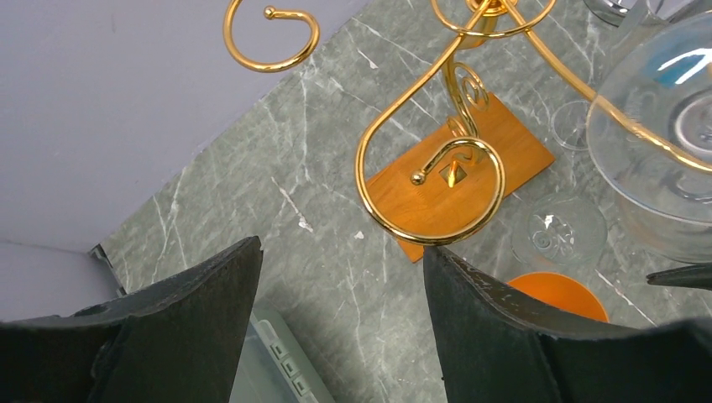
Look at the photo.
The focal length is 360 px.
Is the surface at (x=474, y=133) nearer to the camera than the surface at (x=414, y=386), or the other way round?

The surface at (x=474, y=133).

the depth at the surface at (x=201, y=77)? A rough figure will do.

19in.

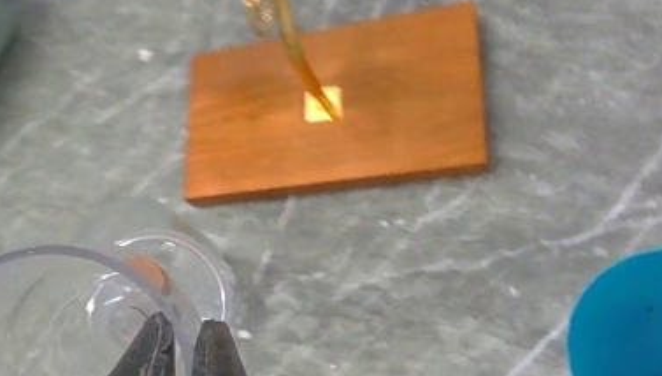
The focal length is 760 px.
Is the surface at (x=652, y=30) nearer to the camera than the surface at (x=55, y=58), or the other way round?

The surface at (x=652, y=30).

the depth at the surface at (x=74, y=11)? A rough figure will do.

27in.

